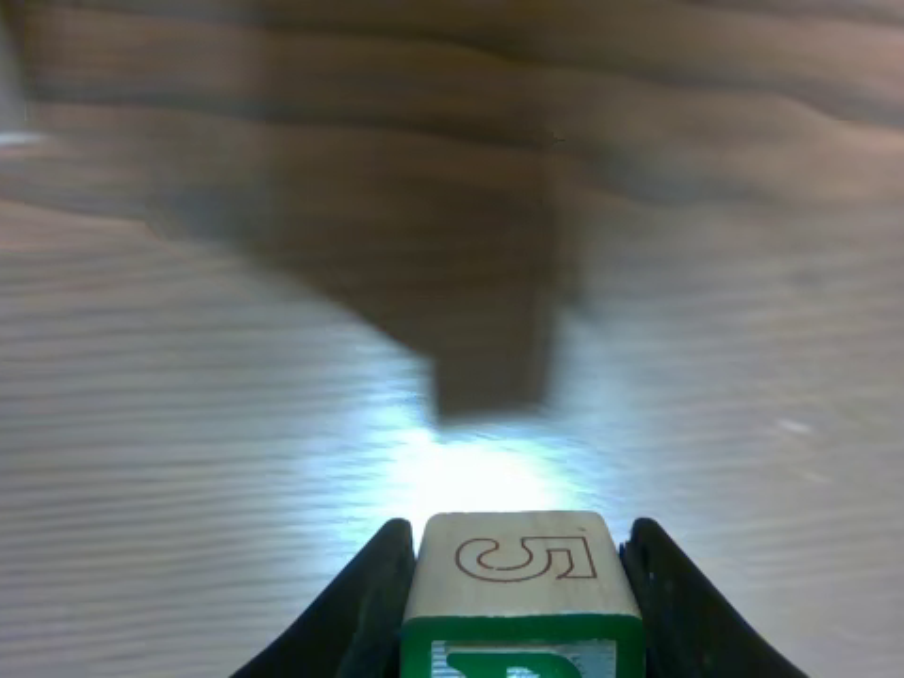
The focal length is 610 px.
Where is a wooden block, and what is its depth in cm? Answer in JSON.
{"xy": [520, 605], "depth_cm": 7.3}
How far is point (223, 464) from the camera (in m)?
0.128
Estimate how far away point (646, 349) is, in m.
0.130
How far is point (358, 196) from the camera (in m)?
0.112
